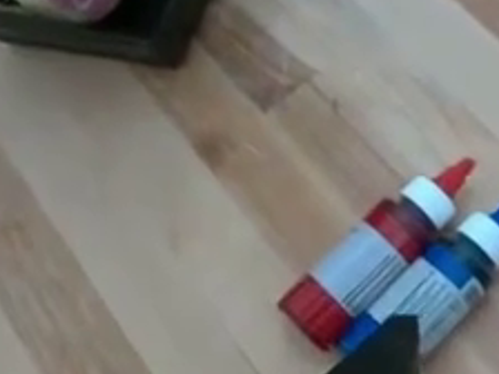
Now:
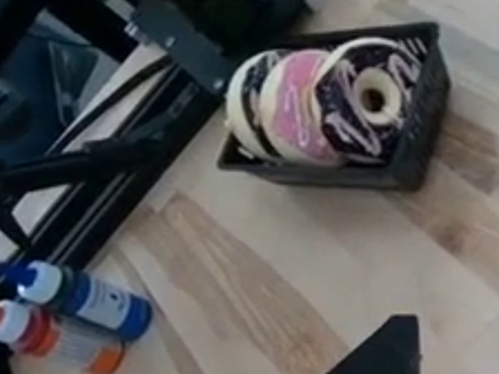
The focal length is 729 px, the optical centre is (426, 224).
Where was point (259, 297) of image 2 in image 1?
out of view
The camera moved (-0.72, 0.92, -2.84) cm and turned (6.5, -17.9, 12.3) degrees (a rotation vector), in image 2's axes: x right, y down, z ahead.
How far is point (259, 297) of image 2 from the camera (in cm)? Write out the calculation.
In image 1: out of view, so can't triangulate
Estimated depth ≈ 52.5 cm
